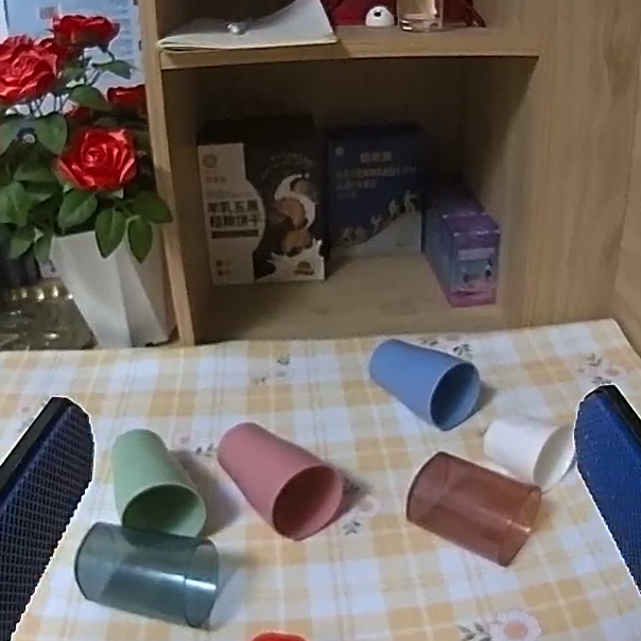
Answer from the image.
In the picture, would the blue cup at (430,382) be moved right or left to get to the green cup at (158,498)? left
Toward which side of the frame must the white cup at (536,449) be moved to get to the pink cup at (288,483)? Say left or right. left
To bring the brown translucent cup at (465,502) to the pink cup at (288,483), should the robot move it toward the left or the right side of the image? left
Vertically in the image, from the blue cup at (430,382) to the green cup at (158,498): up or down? down
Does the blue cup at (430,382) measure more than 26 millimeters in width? Yes.
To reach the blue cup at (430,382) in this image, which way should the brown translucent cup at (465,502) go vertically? up
